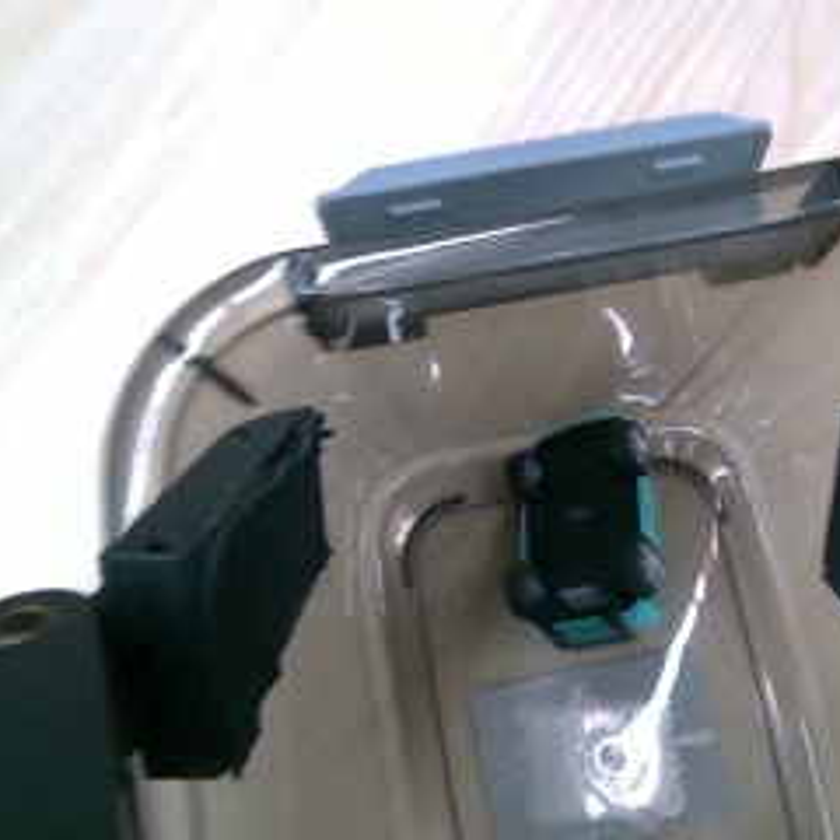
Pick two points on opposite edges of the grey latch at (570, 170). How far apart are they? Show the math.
Physical size ~ 8.8 cm
Edge pixels: (320, 214), (772, 135)
Apparent size = sqrt((772 - 320)**2 + (214 - 135)**2) = 459 px
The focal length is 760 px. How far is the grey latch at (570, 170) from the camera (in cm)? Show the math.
Depth = focal length * physical size / apparent size = 760 * 8.8 / 459 = 14.6 cm
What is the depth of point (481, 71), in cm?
27.5
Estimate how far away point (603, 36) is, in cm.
27.8
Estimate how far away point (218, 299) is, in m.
0.123
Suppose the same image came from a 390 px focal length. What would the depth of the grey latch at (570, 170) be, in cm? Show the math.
Depth = focal length * physical size / apparent size = 390 * 8.8 / 459 = 7.5 cm
